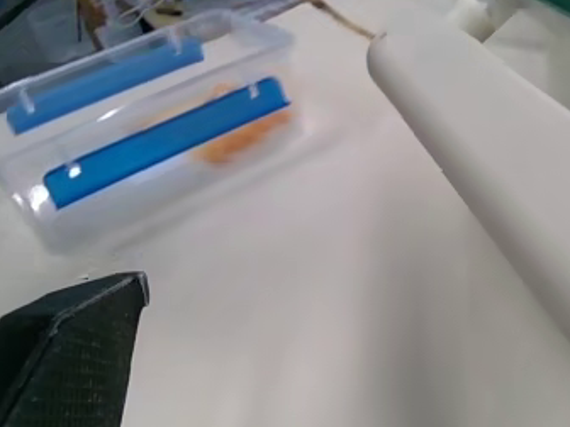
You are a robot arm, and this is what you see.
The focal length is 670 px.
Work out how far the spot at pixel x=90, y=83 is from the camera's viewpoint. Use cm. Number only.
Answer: 49
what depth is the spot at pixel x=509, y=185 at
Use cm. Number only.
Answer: 11
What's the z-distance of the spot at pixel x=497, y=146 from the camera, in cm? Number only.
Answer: 11
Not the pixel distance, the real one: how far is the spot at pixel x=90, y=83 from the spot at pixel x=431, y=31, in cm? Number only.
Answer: 38
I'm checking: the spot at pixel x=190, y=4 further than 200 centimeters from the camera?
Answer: No
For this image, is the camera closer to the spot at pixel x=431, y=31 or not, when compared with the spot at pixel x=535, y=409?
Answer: Yes
